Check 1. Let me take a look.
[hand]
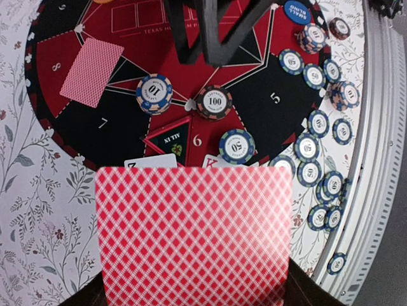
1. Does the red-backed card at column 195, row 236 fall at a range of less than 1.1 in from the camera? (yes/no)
no
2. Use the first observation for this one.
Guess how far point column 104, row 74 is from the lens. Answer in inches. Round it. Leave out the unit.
10
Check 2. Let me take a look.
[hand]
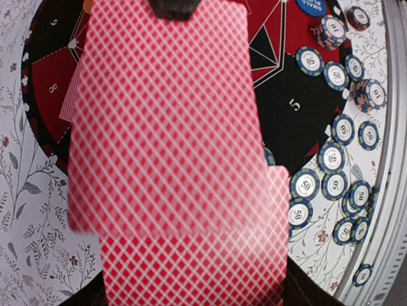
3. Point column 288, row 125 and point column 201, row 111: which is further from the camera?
point column 288, row 125
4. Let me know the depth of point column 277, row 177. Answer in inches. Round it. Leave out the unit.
3
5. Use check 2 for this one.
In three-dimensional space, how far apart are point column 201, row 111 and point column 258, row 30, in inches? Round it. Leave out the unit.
9
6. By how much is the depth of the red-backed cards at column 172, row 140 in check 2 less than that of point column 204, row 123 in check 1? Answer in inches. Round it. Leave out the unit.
8
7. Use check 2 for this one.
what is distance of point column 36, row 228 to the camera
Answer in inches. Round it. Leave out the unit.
9
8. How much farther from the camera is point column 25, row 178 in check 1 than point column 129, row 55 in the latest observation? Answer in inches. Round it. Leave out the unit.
7
